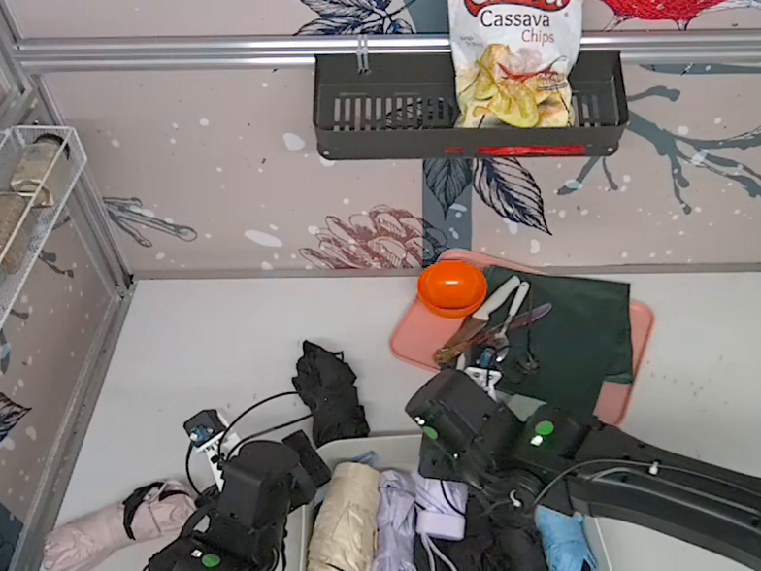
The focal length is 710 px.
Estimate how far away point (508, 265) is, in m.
1.24
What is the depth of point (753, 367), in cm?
110.2
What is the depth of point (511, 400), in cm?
102.1
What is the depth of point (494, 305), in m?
1.16
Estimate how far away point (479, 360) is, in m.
0.74
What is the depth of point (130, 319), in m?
1.18
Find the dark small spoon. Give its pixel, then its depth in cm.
(527, 364), 108.0 cm
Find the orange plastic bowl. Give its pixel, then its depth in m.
(448, 287), 1.143 m
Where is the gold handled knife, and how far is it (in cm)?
(472, 325), 115.6 cm
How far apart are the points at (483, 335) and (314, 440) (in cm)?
32.9
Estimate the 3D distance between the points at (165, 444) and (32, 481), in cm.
44.3
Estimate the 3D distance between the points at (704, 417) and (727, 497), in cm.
58.9
